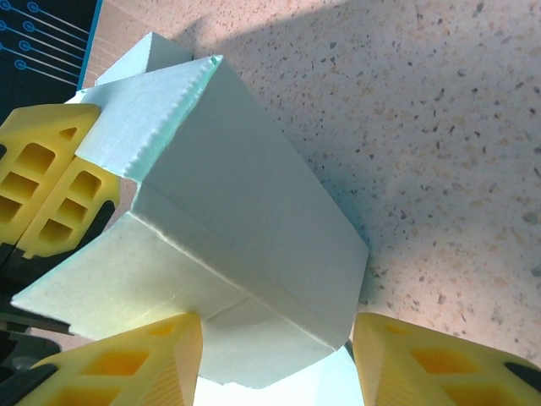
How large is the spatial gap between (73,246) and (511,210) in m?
0.171

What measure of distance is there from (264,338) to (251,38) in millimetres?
213

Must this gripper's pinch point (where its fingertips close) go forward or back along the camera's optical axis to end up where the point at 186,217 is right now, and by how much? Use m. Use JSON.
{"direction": "back", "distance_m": 0.019}

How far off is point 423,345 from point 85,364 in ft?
0.229

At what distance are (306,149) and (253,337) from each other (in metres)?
0.111

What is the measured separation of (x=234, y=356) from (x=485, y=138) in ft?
0.395

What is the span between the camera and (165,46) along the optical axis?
28.5cm

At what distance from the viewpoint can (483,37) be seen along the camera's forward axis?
5.00 inches

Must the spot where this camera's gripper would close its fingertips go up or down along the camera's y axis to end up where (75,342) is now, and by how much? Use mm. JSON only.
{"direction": "down", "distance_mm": 132}

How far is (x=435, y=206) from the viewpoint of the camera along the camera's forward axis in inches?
5.10

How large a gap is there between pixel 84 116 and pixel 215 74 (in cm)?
7.7

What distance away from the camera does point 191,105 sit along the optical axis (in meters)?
0.081

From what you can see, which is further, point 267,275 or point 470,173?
point 470,173

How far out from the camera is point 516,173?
112mm

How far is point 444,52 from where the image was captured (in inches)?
5.40

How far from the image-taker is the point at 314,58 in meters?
0.190

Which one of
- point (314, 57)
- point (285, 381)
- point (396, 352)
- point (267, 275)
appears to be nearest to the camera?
point (396, 352)

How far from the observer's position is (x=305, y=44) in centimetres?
19.8

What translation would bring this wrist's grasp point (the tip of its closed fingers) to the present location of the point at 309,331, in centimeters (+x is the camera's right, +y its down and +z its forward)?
(1.0, 0.4, 1.0)

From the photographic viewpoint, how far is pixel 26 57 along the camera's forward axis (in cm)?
63.3

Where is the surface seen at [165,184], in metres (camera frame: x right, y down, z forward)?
(-0.023, -0.005, 0.071)

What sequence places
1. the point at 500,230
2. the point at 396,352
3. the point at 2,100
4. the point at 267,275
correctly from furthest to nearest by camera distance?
1. the point at 2,100
2. the point at 500,230
3. the point at 267,275
4. the point at 396,352

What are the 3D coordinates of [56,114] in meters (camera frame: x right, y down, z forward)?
(-0.087, -0.037, 0.133)

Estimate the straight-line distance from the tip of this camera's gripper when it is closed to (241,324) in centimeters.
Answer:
1.1

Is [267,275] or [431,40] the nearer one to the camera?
[267,275]

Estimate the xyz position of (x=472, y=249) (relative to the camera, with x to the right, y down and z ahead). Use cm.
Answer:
(7.2, 1.5, 11.8)

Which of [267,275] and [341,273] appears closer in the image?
[267,275]
